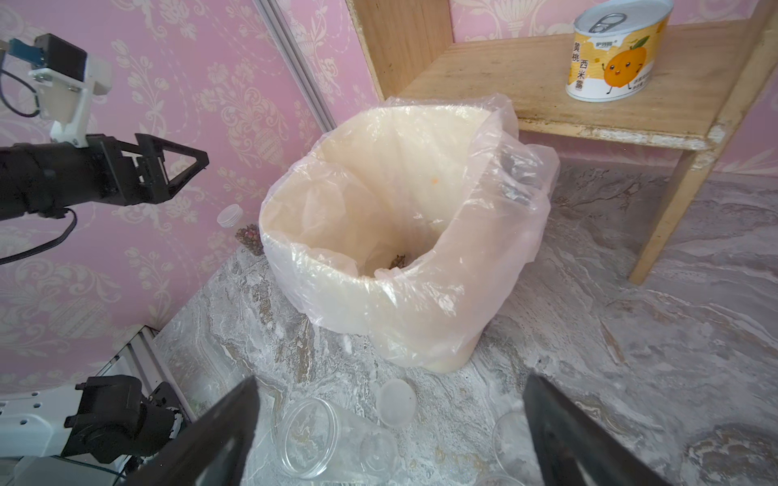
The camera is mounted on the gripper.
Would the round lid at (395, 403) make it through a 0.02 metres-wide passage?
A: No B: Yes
A: No
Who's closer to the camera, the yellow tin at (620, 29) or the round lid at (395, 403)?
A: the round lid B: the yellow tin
B: the yellow tin
